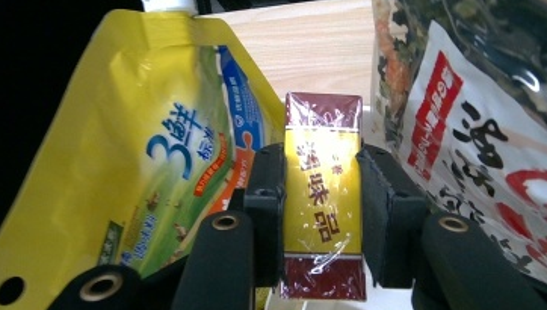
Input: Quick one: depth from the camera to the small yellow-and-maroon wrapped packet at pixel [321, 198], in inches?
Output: 3.7 in
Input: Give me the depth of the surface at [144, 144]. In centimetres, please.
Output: 12.9 cm
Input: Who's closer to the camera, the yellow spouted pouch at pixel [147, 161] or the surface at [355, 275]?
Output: The surface at [355, 275]
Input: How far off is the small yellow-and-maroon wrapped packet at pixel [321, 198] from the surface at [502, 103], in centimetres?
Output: 5.2 cm
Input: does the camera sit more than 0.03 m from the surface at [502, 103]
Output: Yes
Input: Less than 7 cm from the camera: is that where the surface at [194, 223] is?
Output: No
